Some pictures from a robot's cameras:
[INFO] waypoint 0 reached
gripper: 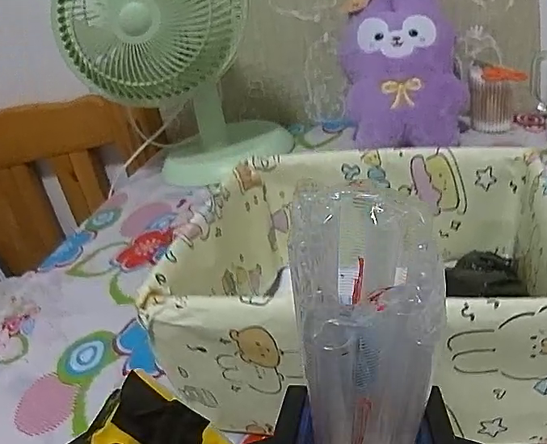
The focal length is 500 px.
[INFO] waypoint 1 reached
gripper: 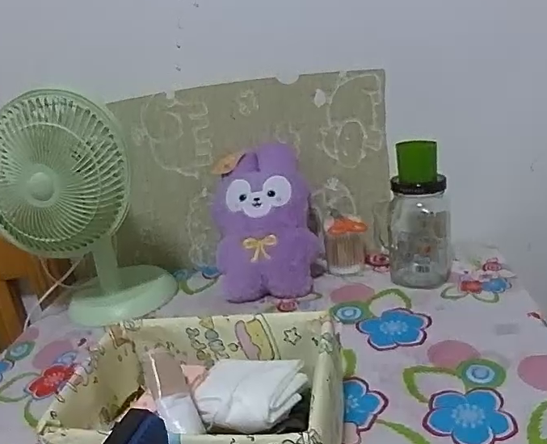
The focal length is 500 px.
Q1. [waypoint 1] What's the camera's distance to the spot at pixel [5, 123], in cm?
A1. 53.8 cm

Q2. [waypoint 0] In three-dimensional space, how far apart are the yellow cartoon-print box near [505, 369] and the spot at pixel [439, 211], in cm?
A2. 14.4 cm

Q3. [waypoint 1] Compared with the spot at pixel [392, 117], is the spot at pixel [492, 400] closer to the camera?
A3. yes

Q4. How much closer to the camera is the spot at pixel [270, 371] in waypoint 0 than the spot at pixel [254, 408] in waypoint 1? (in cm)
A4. 10.1 cm

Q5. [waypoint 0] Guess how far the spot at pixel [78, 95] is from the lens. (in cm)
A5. 77.4 cm

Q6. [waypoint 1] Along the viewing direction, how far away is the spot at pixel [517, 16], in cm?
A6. 62.7 cm

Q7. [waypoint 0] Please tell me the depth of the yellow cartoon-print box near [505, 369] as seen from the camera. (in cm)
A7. 17.8 cm

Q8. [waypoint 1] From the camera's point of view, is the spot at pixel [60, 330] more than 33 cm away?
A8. yes

